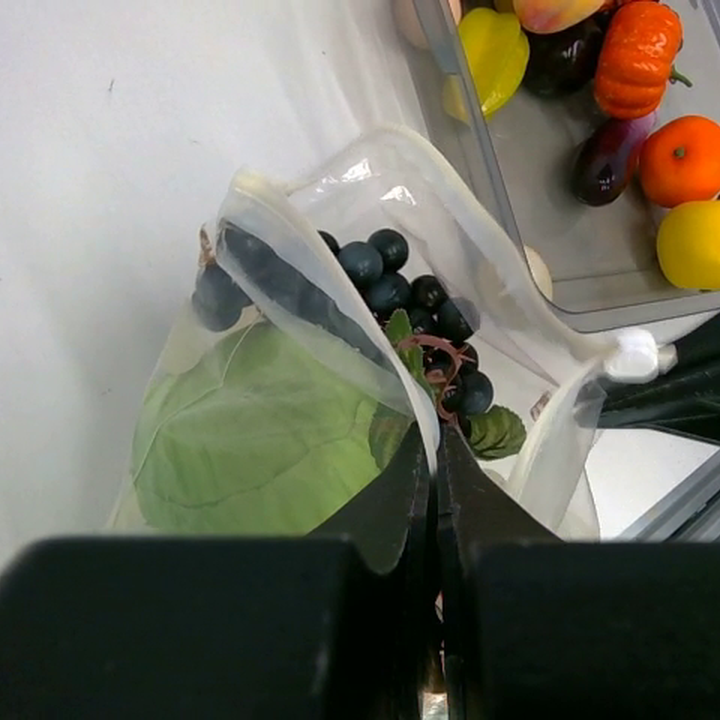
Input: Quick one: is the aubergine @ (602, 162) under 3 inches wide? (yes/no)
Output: Yes
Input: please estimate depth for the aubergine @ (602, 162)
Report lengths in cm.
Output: Maybe 44.9 centimeters.
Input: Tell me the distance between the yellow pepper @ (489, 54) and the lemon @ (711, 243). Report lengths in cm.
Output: 22.1 centimeters or so.
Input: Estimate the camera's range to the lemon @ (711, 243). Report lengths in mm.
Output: It's roughly 454 millimeters from the lens.
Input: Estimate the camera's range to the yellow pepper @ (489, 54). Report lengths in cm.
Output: Roughly 41.6 centimeters from the viewpoint.
